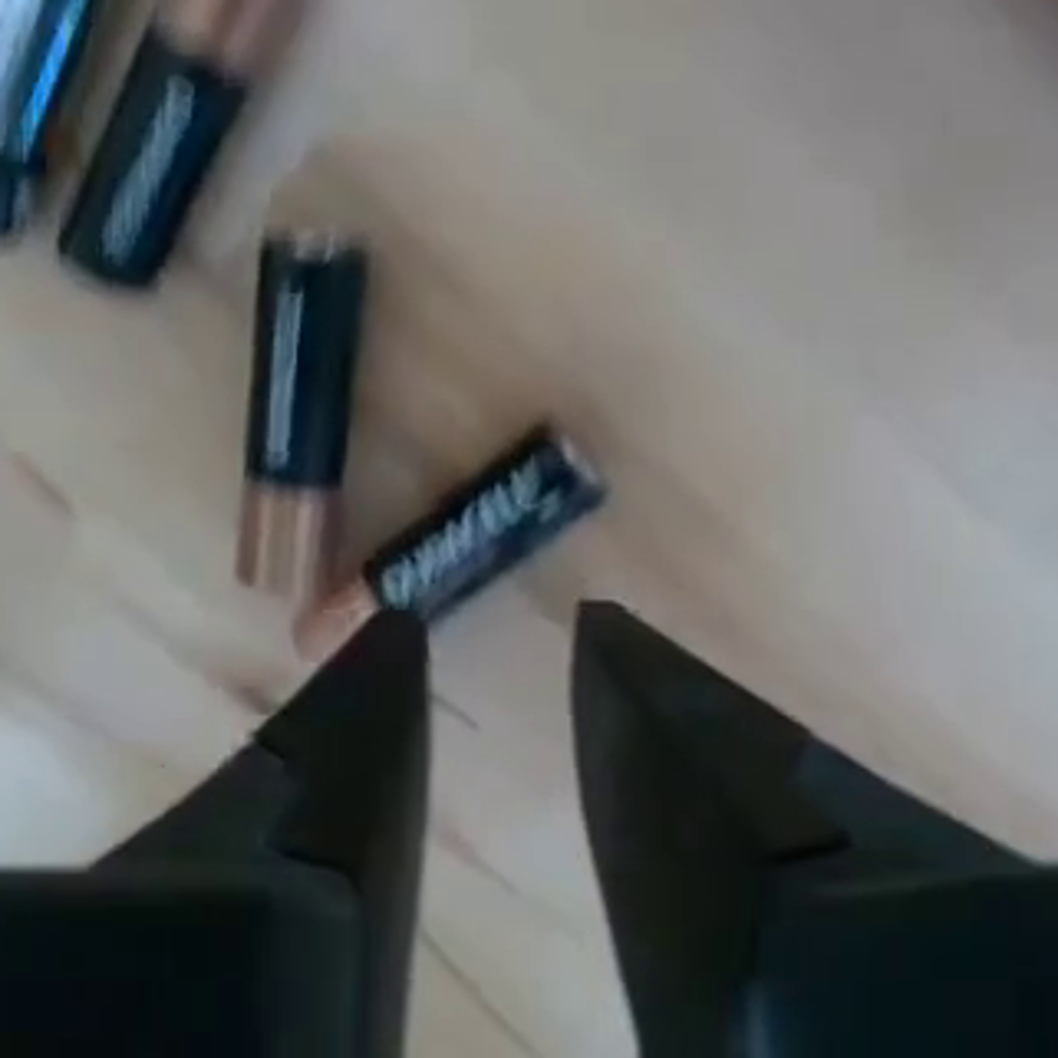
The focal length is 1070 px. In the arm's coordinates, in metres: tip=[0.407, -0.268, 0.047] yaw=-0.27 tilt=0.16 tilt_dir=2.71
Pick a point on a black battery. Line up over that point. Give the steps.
Black battery: pixel (426, 571)
Going straight down, the gripper lands at: (508, 538)
Offset right in the image ≈ -0.010 m
Offset up in the image ≈ -0.005 m
Image right, in the arm's axes = (cos(yaw), sin(yaw)) = (cos(-0.27), sin(-0.27)) = (0.964, -0.267)
Image up, in the arm's axes = (-sin(yaw), cos(yaw)) = (0.267, 0.964)
Move = offset right × image right + offset up × image up = -0.010 × (0.964, -0.267) + (-0.005) × (0.267, 0.964) = (-0.011, -0.002) m
New position = tip + move = (0.407, -0.268) + (-0.011, -0.002) = (0.396, -0.270) m
Length of the move = √((-0.011)² + (-0.002)²) = 0.011 m
Lined up already (within 0.02 m)? 0.011 < 0.02, so yes
